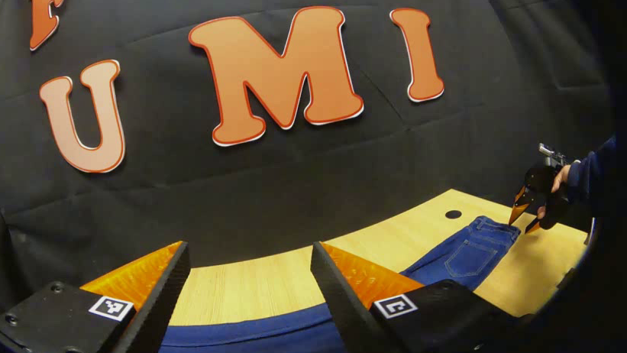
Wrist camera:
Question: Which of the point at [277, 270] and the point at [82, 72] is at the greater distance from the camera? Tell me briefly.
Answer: The point at [277, 270], I'd say.

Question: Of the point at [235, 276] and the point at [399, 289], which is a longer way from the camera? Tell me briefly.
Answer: It would be the point at [235, 276].

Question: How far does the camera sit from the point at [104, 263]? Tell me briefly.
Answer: Approximately 21.0 inches.

